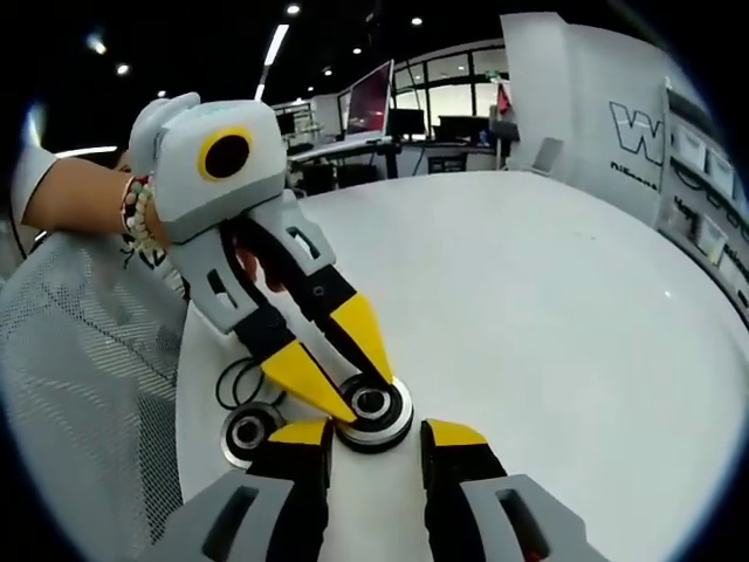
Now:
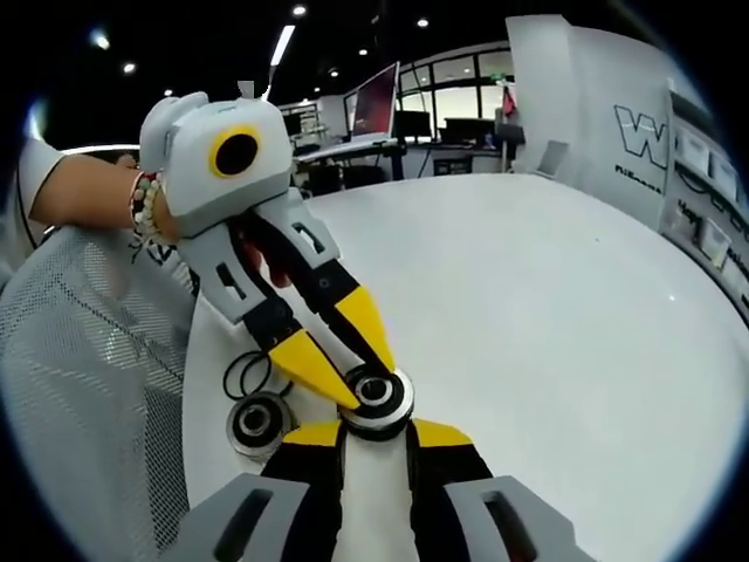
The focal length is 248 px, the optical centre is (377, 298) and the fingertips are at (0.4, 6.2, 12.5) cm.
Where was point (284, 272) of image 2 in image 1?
[279, 277]
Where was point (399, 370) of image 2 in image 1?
[397, 380]
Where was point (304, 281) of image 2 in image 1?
[298, 288]
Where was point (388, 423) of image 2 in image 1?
[387, 437]
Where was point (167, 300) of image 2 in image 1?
[160, 306]
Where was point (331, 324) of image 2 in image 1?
[327, 333]
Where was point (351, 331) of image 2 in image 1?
[347, 341]
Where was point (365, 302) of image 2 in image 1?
[362, 310]
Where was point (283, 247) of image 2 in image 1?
[277, 253]
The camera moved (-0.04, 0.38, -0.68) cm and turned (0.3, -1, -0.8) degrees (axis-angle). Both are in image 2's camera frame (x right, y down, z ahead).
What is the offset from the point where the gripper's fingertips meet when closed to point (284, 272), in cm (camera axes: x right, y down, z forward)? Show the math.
In image 1: (279, 277)
Lens distortion: small
Corrected for the turn = (279, 277) rotated by (-0.3, 1, 0.8) degrees = (284, 277)
Parallax in y = 277 − 272 = 5 px, too small to triangulate
Estimated depth ≈ 15.3 cm
Right of the camera ≈ -6.0 cm
Down from the camera ≈ -1.7 cm
Offset = (right, down, depth) − fingertips = (-6.0, -1.7, 15.3) − (0.4, 6.2, 12.5) = (-6.4, -7.9, 2.8) cm
If I closed now, would that point be between the fingertips? no
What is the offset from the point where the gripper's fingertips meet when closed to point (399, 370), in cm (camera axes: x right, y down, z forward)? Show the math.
In image 1: (397, 380)
Lens distortion: small
Corrected for the turn = (397, 380) rotated by (-0.3, 1, 0.8) degrees = (400, 382)
Parallax in y = 382 − 370 = 12 px
Pixels from centre = 382 − 298 = 84 px
Depth = (focal length × move down − pixels from centre × move ahead) ÷ parallax = (248 × 0.38 − 84 × (-0.68)) ÷ 12 = (94.24 − (-57.12)) ÷ 12 = 151.36 ÷ 12 = 12.6 cm
Right of the camera ≈ 1.2 cm
Down from the camera ≈ 3.8 cm
Offset = (right, down, depth) − fingertips = (1.2, 3.8, 12.6) − (0.4, 6.2, 12.5) = (0.8, -2.4, 0.1) cm
If I closed now, would that point be between the fingertips? no
